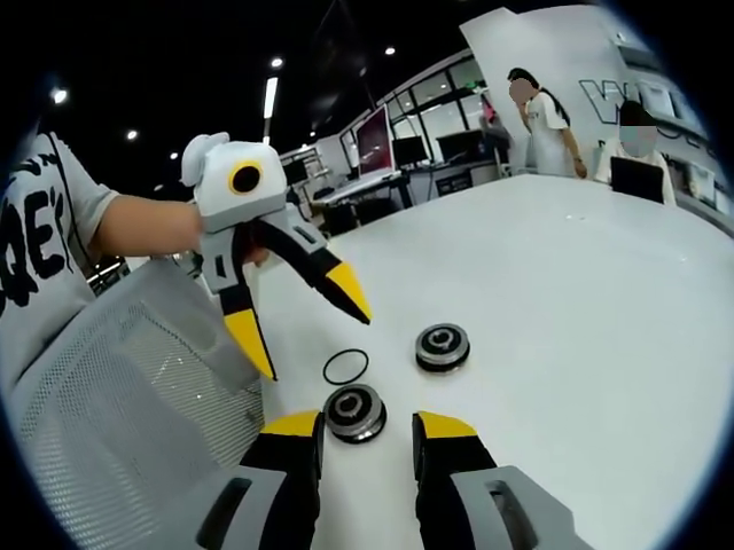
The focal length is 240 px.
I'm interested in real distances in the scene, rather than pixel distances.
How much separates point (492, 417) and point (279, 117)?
14.627ft

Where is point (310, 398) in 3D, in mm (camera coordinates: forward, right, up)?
(187, -50, -90)

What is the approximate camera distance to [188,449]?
11.8 cm

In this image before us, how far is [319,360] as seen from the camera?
227 millimetres

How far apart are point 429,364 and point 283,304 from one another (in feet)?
0.873

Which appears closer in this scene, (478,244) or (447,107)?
(478,244)

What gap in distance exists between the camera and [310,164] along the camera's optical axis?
4.415m

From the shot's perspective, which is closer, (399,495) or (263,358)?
(399,495)

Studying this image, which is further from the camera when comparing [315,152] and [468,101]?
[315,152]

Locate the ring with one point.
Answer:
[345, 367]

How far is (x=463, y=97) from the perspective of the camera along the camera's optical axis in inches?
97.46

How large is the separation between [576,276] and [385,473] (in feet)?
0.910

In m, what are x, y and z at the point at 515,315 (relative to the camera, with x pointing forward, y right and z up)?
(0.196, 0.136, -0.022)

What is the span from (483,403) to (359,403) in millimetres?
84

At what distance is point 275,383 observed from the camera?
21.3 cm

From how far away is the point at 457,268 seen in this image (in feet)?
0.989

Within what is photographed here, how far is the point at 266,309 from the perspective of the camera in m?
0.368

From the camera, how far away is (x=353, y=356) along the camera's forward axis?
21.8 cm
